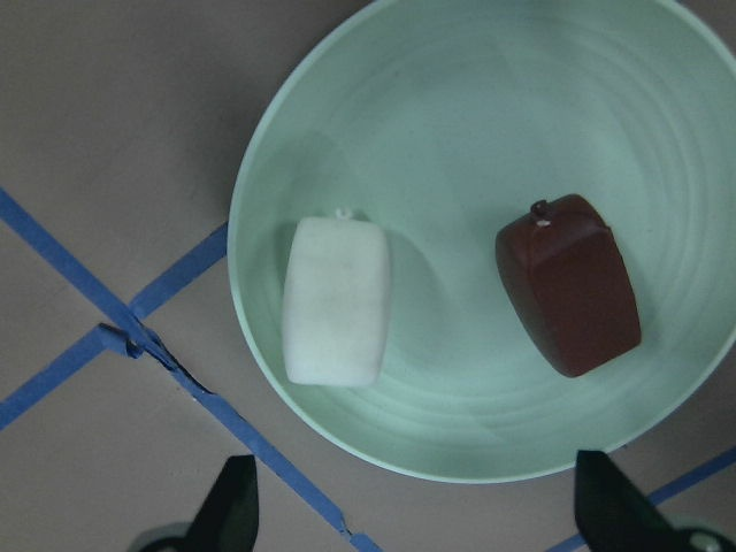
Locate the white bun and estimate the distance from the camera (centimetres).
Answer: (336, 300), 17.9 cm
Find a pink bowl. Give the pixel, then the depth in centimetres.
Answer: Not in the image.
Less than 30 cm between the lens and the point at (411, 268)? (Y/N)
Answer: Y.
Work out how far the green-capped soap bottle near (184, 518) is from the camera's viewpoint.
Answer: No green-capped soap bottle in this image.
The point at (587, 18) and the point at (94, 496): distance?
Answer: 29.2 cm.
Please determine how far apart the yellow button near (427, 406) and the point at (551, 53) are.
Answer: Yellow button not found.
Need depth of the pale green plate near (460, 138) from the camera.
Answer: 19.8 cm.
